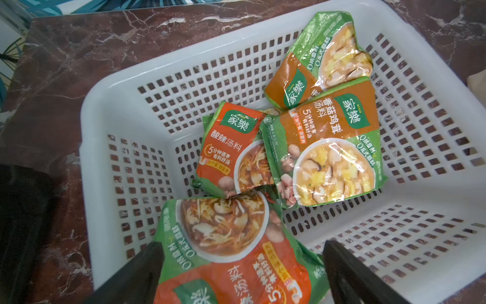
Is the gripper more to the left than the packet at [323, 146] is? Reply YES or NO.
YES
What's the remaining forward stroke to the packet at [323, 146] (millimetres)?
around 127 mm
